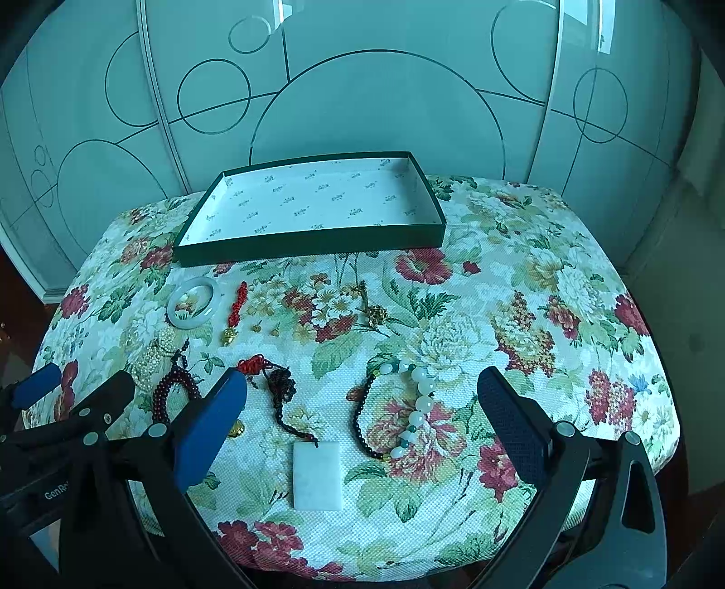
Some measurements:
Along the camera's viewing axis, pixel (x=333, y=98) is 37.8 centimetres out.
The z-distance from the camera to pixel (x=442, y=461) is 17.3 centimetres.
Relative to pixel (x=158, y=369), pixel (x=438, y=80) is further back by 12.8 centimetres.
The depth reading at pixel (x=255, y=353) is 23.6 centimetres.
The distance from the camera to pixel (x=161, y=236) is 36.5 centimetres.
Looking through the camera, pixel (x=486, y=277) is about 28.9 centimetres away.
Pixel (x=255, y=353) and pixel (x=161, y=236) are 30.5 centimetres apart.
